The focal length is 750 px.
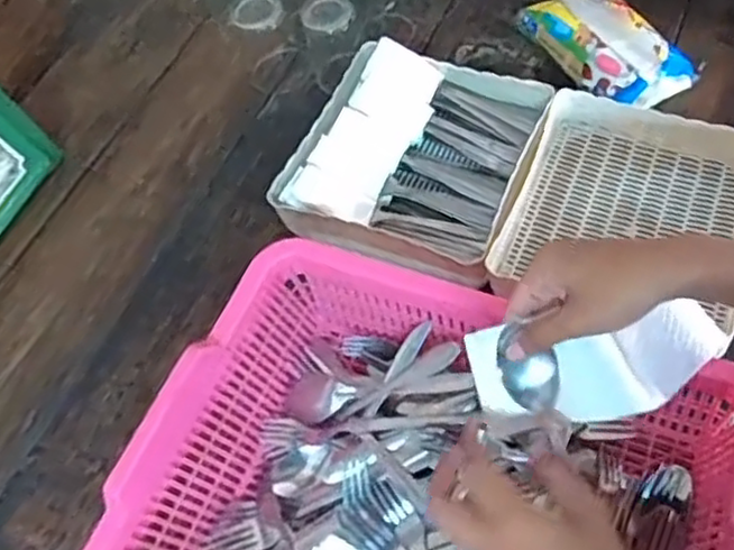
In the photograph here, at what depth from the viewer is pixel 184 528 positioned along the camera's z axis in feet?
1.963

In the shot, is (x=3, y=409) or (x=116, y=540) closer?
(x=116, y=540)

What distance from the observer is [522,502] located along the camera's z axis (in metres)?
0.406

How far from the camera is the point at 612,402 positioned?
468mm

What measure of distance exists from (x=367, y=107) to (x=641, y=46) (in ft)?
0.931

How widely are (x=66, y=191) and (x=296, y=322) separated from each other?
33.7cm

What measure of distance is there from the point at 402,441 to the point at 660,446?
0.648ft

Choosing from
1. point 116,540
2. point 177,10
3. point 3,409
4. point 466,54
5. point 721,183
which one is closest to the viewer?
point 116,540

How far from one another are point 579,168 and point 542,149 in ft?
0.133

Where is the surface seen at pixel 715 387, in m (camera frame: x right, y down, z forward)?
(0.238, 0.078, 0.486)

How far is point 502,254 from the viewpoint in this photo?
2.148ft

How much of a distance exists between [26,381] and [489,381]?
44.8cm

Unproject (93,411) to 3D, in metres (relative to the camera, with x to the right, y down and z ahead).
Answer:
(-0.218, 0.108, 0.712)

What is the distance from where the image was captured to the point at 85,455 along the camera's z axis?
2.294 feet

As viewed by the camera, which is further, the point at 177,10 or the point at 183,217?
the point at 177,10

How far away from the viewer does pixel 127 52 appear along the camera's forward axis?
0.933m

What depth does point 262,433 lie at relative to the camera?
632 millimetres

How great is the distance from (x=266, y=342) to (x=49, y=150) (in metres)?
0.361

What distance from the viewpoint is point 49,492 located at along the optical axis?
2.279 ft

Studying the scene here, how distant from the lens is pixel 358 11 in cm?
77.5

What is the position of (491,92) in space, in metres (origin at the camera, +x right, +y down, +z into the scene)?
(0.127, -0.187, 0.738)

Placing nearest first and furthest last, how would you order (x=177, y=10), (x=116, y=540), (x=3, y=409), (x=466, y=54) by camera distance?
(x=116, y=540)
(x=3, y=409)
(x=466, y=54)
(x=177, y=10)

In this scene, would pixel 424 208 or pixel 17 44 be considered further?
pixel 17 44
